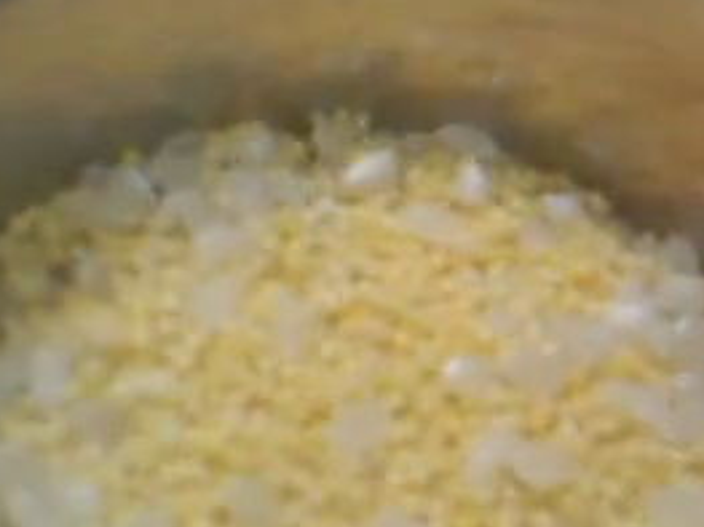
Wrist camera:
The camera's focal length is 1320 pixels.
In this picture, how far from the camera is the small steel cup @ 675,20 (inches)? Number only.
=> 4.0
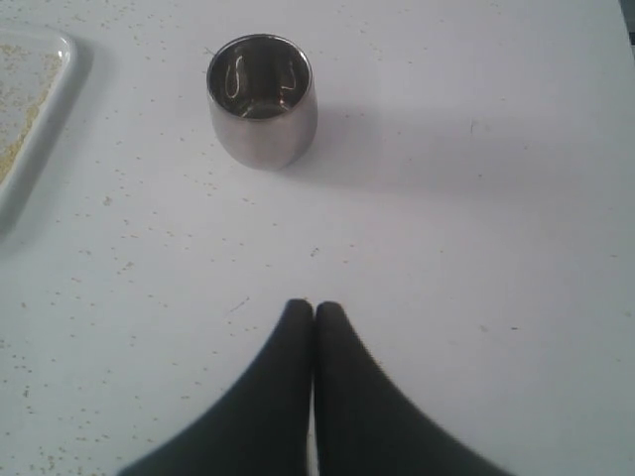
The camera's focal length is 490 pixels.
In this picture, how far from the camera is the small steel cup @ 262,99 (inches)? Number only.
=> 14.5
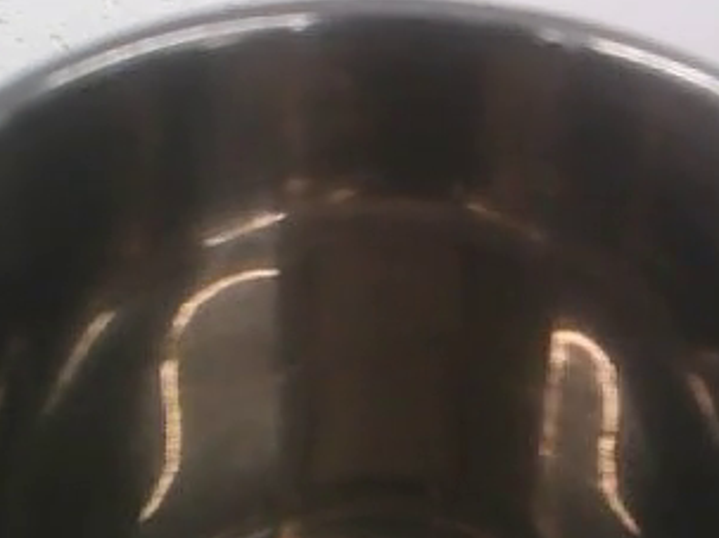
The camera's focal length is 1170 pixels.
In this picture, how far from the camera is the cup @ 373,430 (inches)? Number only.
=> 5.3
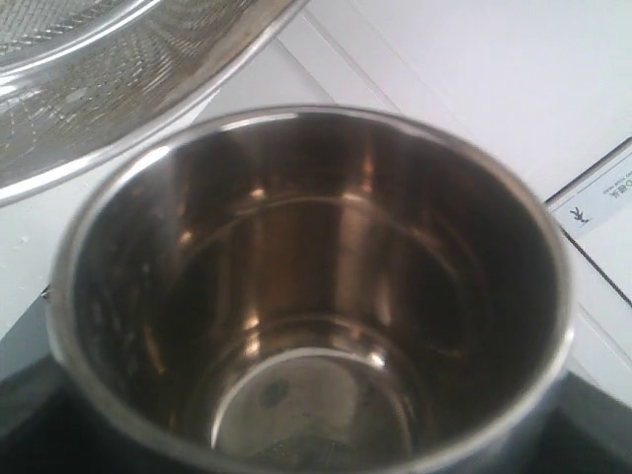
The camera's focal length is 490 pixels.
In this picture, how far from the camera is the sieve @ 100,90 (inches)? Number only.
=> 6.9
